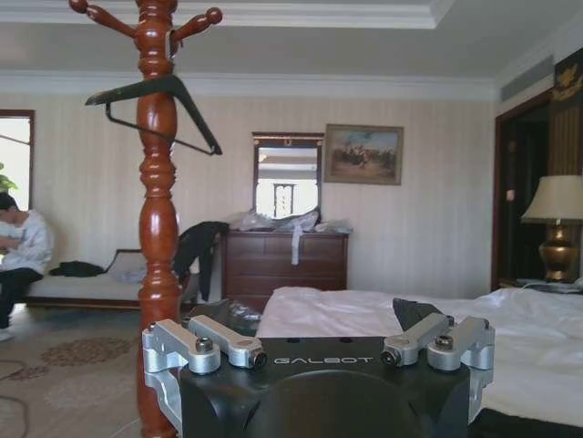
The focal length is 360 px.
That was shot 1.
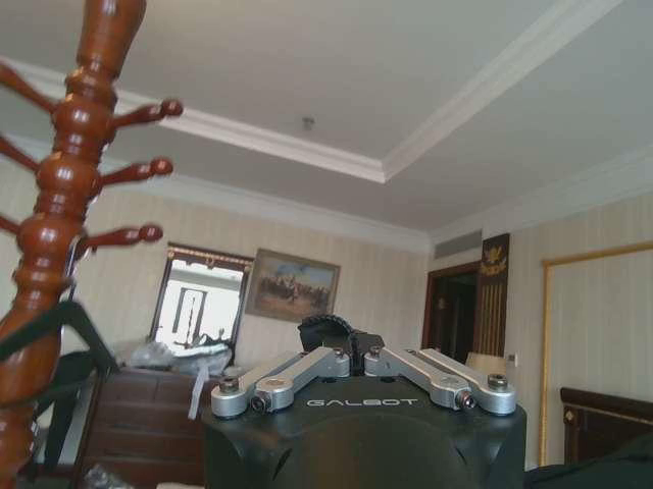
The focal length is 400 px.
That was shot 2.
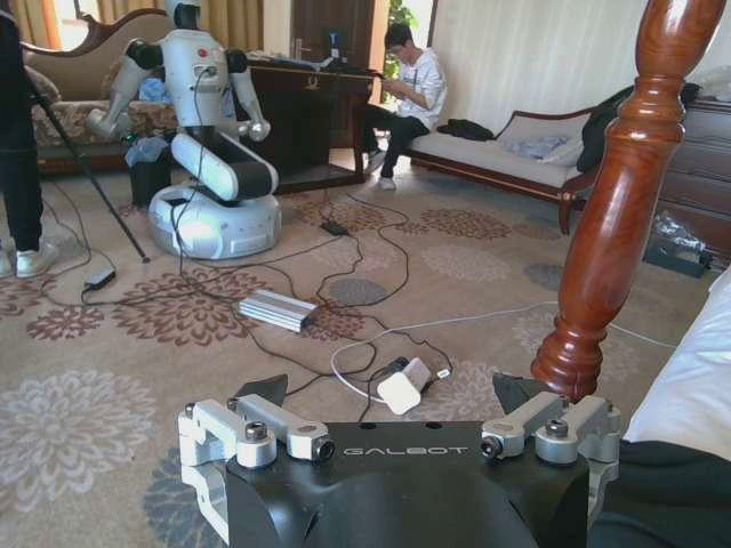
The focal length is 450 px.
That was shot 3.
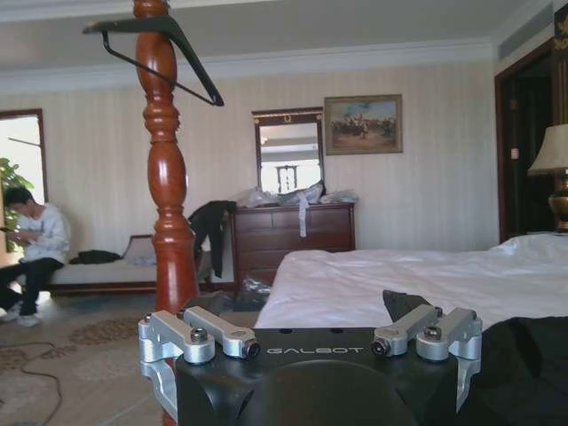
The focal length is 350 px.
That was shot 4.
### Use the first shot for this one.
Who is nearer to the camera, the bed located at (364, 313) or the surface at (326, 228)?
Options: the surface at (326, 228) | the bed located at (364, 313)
the bed located at (364, 313)

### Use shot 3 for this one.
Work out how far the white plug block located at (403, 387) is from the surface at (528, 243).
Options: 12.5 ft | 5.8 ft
5.8 ft

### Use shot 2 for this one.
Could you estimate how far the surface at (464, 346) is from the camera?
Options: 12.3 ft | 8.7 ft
12.3 ft

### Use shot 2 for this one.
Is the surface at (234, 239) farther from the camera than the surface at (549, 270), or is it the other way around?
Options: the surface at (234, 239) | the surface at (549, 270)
the surface at (234, 239)

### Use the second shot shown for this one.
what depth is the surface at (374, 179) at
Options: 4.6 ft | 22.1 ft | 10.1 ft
10.1 ft

